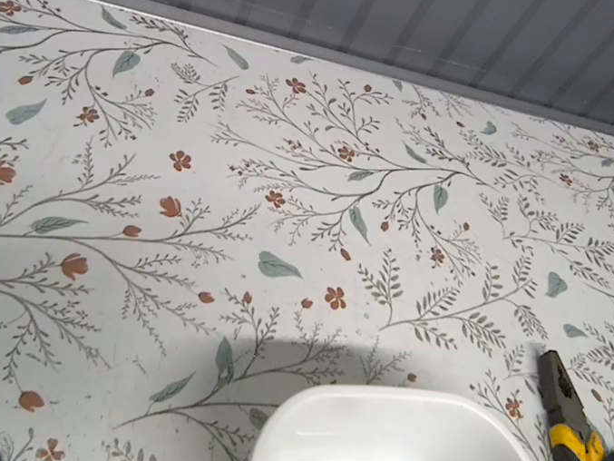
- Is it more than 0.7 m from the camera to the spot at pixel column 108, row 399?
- No.
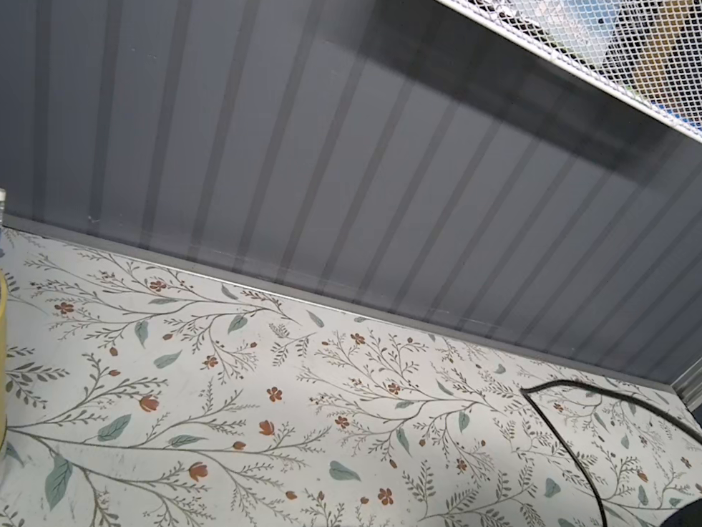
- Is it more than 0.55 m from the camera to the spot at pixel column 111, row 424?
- No.
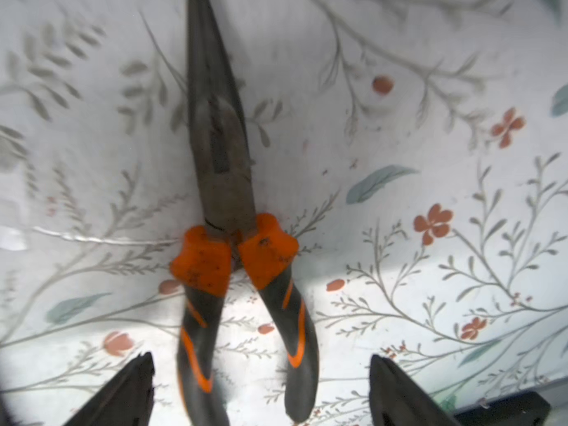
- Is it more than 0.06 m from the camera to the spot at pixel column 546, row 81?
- Yes.
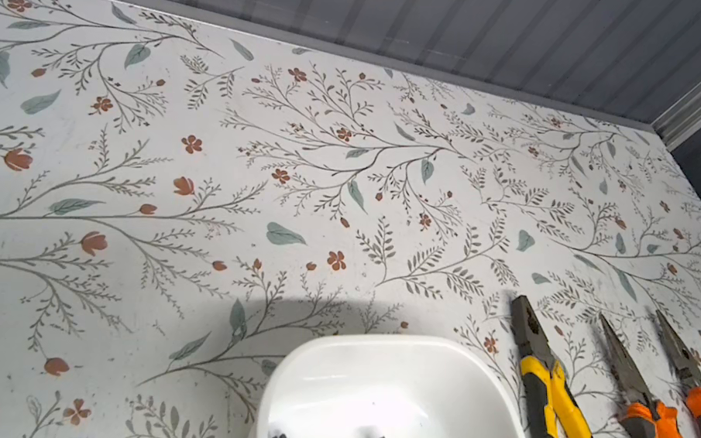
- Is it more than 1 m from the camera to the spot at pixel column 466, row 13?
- No.
